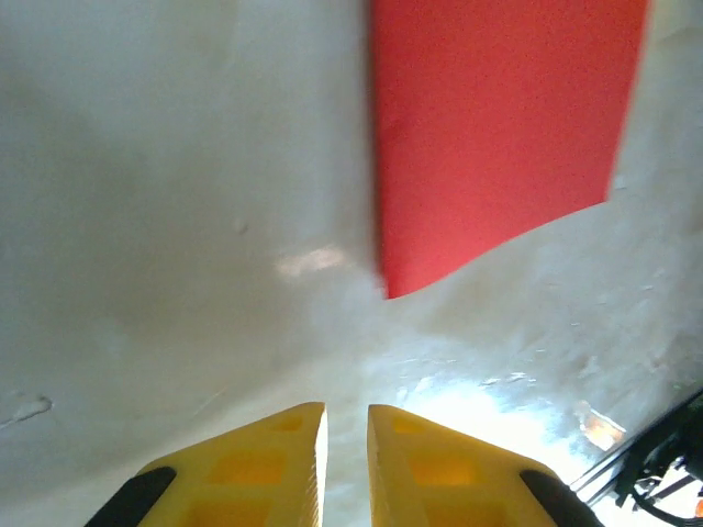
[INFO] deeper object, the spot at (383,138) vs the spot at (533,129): The spot at (533,129).
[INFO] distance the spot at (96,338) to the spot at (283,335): 3.7 centimetres.
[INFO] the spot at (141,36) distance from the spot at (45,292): 4.2 centimetres.
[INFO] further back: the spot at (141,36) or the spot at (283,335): The spot at (283,335).
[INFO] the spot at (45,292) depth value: 6.8 centimetres.
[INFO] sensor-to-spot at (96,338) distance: 7.5 centimetres.
